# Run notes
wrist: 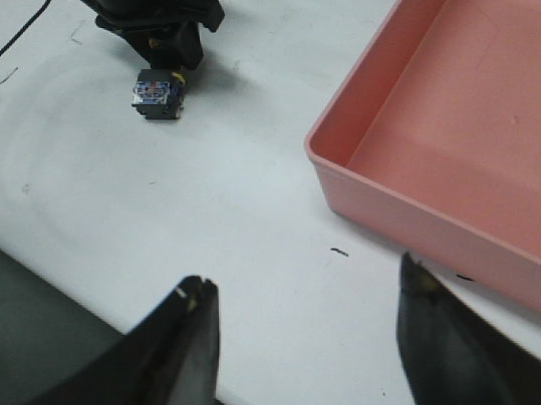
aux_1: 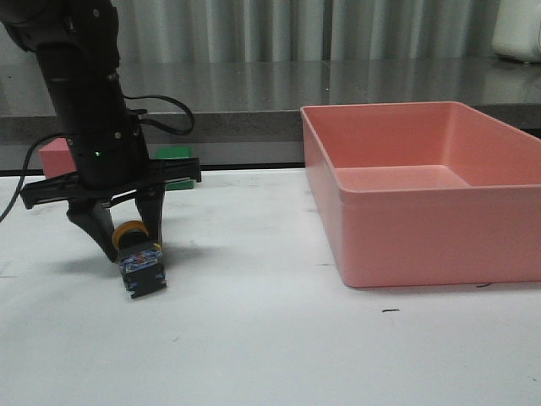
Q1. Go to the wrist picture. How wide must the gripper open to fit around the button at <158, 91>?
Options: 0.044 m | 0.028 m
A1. 0.044 m

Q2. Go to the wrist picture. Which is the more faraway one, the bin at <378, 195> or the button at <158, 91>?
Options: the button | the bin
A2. the button

